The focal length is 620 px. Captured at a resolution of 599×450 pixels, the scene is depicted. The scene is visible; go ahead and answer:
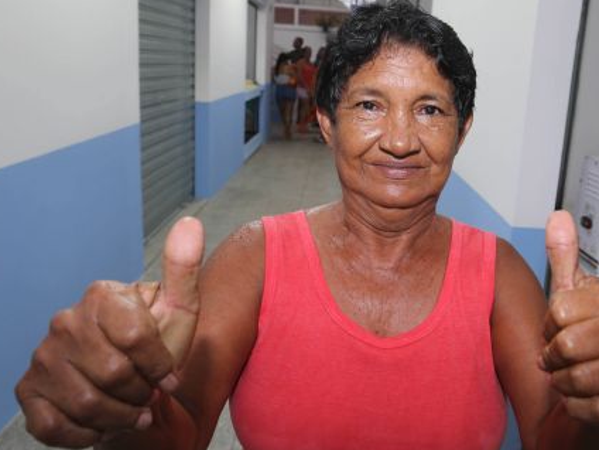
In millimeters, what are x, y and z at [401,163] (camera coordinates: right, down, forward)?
(175, -104, 1034)

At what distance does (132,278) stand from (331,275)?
338cm

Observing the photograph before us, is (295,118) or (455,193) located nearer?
(455,193)

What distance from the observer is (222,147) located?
7.39 metres

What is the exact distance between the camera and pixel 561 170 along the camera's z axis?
2.21m

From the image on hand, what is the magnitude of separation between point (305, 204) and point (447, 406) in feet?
18.5

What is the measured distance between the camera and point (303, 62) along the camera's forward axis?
1119 cm

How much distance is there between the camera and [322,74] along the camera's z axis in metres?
1.14

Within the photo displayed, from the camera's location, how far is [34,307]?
2.90 meters

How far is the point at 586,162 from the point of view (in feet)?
7.17

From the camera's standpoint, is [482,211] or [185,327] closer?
[185,327]

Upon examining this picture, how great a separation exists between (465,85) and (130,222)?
11.2 ft

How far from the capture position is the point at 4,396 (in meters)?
2.73

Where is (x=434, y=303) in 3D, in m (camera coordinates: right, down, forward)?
(0.23, 0.13, 1.03)

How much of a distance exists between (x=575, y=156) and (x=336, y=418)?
208 cm

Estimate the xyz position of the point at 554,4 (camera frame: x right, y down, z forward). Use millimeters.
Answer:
(856, -735, 2010)

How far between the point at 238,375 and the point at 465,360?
14.7 inches

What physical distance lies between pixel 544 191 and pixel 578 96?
676 millimetres

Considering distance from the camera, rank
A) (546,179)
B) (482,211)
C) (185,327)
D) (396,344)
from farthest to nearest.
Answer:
(482,211) → (546,179) → (396,344) → (185,327)

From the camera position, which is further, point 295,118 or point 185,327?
point 295,118

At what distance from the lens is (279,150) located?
33.9ft

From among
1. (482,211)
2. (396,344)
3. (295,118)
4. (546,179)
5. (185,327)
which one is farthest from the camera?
(295,118)

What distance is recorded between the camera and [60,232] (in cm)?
312
